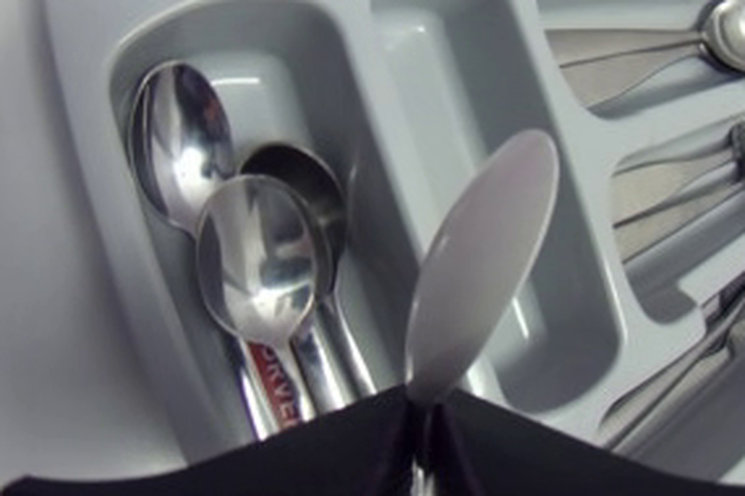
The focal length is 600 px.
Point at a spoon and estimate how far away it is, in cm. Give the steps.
Pixel: (265, 257)
Edges: (233, 334), (289, 187)
Size in pixels = sqrt((289 - 233)^2 + (334 - 187)^2) = 157 px
True size ≈ 3.7 cm
Distance = focal length * true size / size in pixels = 600 * 3.7 / 157 = 14.1 cm
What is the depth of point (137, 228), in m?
0.117
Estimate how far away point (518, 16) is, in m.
0.158
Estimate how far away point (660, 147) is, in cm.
23.8
